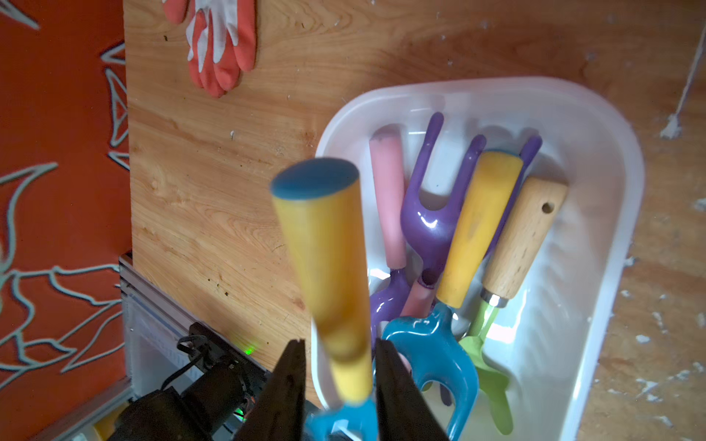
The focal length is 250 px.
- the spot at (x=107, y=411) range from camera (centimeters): 52
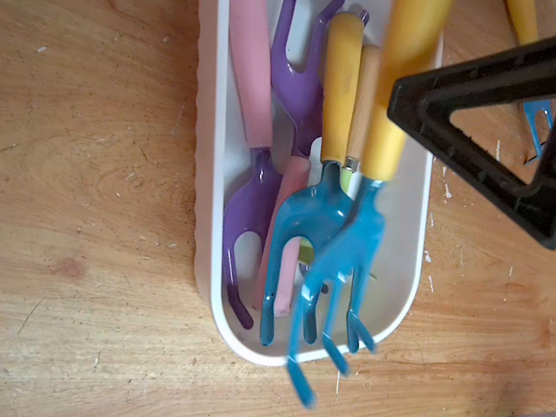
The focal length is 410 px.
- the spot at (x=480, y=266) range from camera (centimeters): 44
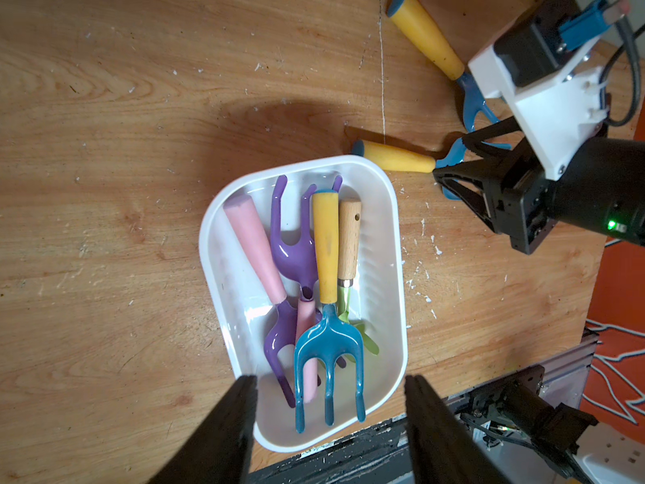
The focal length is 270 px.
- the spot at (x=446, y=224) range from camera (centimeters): 36
